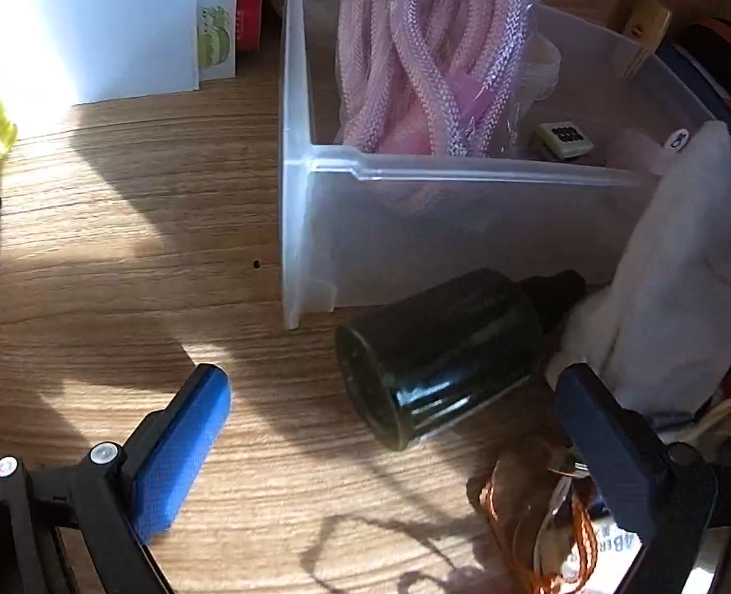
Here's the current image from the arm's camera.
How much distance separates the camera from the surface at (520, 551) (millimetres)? It's roughly 112 mm from the lens.
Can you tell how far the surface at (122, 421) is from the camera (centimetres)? Looks like 11.4 cm.
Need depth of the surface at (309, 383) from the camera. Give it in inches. 5.2 in or so.
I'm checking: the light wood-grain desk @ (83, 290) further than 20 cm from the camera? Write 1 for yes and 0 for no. 0
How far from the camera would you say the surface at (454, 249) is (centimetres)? Its depth is about 12.0 cm.
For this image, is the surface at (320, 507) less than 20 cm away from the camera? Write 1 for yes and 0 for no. 1
